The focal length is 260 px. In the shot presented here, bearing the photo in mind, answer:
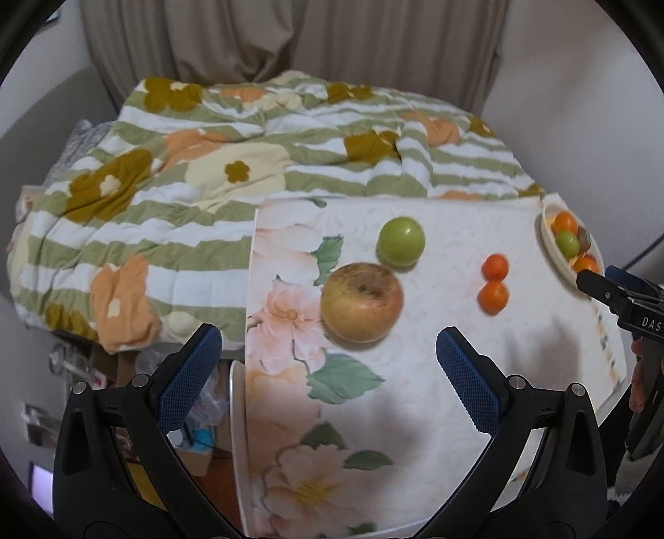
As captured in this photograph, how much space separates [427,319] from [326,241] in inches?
5.72

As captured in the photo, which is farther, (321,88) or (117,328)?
(321,88)

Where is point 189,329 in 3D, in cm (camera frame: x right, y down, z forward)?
(-27.7, 14.9, 43.2)

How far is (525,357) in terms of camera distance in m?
0.23

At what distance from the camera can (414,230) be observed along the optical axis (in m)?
0.26

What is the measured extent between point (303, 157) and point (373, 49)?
902 mm

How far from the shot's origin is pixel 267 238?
0.960 ft

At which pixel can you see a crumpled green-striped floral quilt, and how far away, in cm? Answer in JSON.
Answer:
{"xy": [249, 174], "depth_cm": 60.4}

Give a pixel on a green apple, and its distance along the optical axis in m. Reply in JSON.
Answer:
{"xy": [401, 241], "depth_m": 0.255}

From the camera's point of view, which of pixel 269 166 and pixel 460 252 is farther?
pixel 269 166

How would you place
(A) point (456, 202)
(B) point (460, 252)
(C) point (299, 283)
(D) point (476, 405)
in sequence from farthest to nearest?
(A) point (456, 202), (B) point (460, 252), (C) point (299, 283), (D) point (476, 405)

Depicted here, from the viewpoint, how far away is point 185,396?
0.07 m

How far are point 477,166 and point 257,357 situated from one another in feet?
2.98

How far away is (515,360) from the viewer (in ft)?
0.74

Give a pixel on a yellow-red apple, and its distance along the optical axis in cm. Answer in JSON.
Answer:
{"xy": [362, 302], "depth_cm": 19.4}

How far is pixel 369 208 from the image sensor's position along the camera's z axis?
335 mm

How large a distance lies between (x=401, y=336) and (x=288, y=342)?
0.11m

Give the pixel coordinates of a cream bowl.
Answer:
(552, 245)

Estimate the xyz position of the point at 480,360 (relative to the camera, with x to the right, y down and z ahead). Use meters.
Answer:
(0.055, 0.039, 0.076)

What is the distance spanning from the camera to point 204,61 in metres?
0.82

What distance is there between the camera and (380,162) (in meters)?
0.63
